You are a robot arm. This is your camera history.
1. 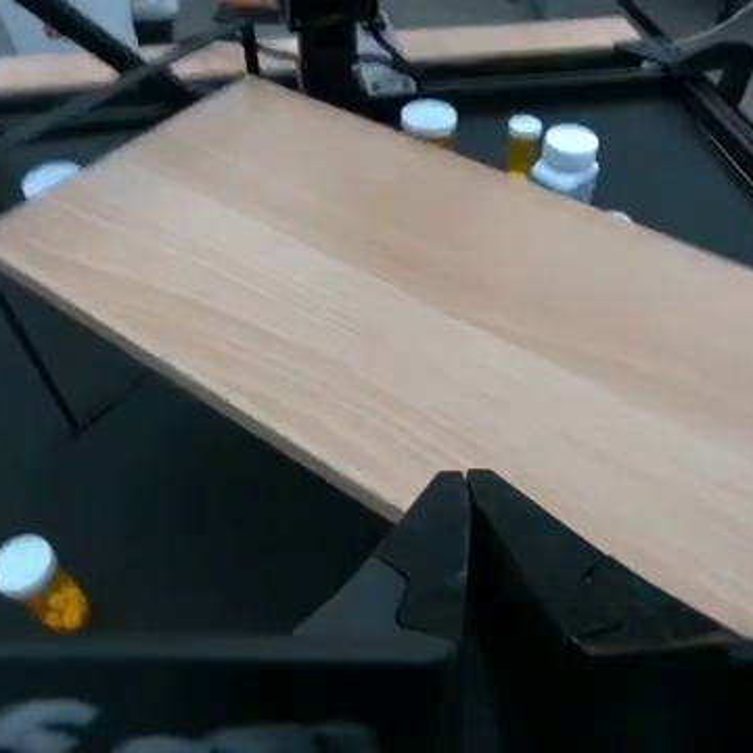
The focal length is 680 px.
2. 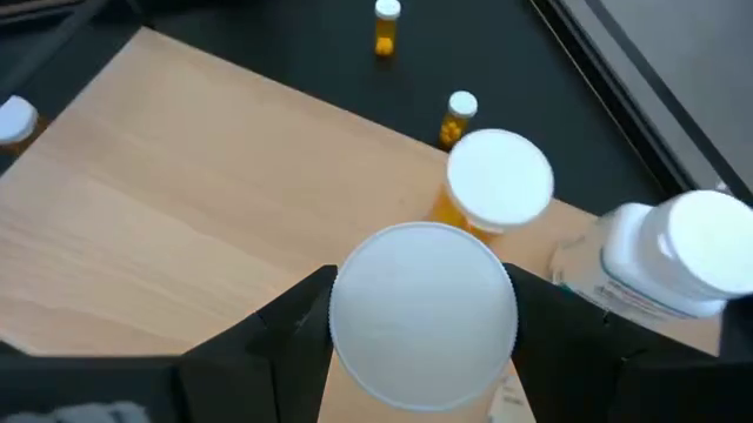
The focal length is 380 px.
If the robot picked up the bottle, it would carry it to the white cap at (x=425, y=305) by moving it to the left in the frame.
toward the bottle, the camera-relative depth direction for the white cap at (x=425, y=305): farther
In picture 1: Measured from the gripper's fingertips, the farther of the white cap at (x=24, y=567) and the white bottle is the white bottle.
